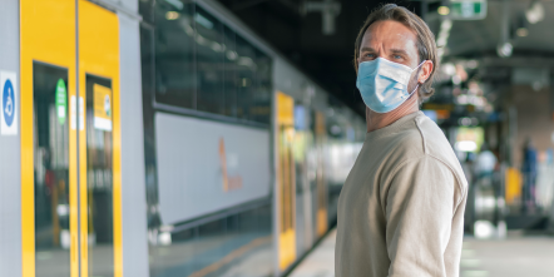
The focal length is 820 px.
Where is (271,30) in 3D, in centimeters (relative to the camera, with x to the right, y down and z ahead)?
(-11, -224, 1703)

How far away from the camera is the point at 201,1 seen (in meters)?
5.73

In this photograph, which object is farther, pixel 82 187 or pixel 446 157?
pixel 82 187

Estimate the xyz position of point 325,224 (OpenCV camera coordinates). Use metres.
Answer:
(0.87, 1.55, 14.63)

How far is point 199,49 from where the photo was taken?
5669 mm

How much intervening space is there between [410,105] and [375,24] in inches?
8.5

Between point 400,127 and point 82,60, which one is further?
point 82,60

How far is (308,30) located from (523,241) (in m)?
6.28

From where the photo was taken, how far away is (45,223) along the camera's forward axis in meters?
3.23

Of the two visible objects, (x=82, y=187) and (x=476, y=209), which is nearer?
(x=82, y=187)

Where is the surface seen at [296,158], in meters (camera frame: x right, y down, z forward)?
(0.26, 0.26, 10.78)

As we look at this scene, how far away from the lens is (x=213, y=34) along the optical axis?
20.2 ft

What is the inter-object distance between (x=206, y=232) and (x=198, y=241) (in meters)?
0.26

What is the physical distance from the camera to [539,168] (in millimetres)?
17822

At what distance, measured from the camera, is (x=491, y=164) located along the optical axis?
22.4 meters

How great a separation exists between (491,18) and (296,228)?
13.9 m

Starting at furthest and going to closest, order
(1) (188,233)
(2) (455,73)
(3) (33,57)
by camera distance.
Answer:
(2) (455,73), (1) (188,233), (3) (33,57)

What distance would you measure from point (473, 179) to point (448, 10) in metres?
4.93

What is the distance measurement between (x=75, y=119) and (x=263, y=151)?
16.2 ft

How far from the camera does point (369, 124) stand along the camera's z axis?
2032mm

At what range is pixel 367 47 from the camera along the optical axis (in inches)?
78.1

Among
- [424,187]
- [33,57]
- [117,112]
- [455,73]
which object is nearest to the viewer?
[424,187]

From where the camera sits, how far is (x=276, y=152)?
30.3ft
